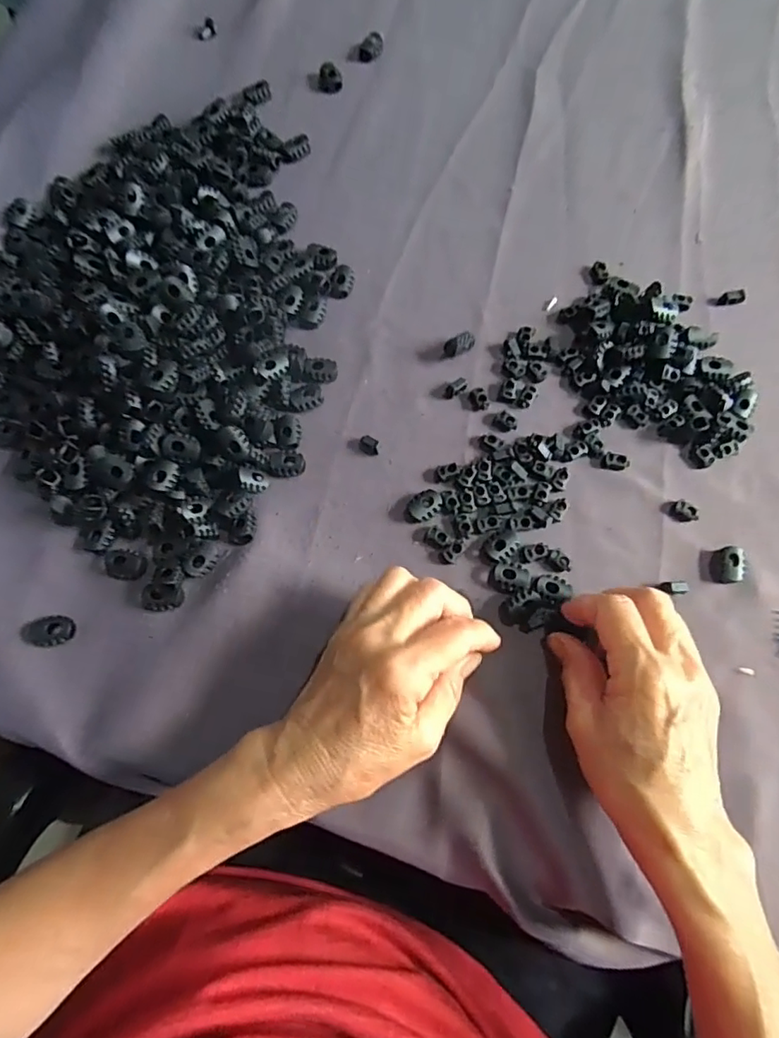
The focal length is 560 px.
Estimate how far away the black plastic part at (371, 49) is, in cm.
45.8
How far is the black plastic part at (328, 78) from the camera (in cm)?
44.9
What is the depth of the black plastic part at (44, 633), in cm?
32.5
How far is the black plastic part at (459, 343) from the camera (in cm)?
37.8
